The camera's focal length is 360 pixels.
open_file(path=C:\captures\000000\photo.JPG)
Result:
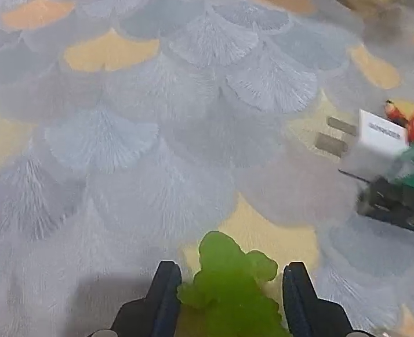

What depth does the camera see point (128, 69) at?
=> Approx. 195 millimeters.
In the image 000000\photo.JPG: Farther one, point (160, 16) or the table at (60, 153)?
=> Point (160, 16).
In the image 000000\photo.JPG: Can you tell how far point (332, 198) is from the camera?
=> Approx. 161 millimeters.
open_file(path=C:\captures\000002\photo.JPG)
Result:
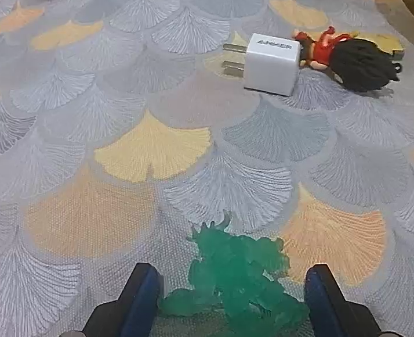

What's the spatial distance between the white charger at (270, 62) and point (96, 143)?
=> Approx. 102 millimeters.
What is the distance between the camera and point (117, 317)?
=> Approx. 89 millimeters.
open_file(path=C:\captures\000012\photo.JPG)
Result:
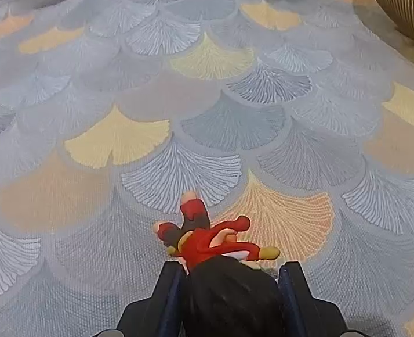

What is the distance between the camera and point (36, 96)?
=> Approx. 214 millimeters.
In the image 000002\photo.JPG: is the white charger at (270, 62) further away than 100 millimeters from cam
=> Yes.
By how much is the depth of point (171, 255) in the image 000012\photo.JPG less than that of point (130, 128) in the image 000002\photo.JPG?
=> 43 millimeters.
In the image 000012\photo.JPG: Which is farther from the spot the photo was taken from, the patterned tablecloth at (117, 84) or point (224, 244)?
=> The patterned tablecloth at (117, 84).
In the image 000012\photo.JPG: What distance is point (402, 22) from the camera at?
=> Approx. 250 millimeters.
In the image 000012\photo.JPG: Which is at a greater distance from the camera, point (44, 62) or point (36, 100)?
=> Point (44, 62).
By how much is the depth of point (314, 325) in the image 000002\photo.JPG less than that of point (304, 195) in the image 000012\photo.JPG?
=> 56 millimeters.
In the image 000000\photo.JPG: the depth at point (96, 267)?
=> Approx. 124 millimeters.
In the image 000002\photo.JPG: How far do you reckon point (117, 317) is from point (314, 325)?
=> Approx. 62 millimeters.
